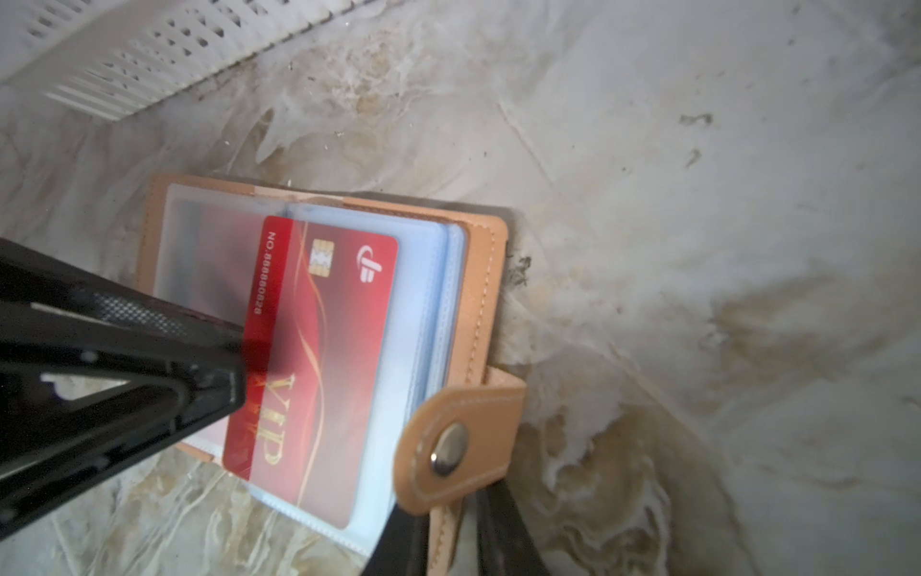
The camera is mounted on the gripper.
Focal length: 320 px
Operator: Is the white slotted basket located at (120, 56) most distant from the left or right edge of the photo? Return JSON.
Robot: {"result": "right"}
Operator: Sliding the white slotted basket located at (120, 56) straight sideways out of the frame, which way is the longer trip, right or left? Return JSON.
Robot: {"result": "right"}
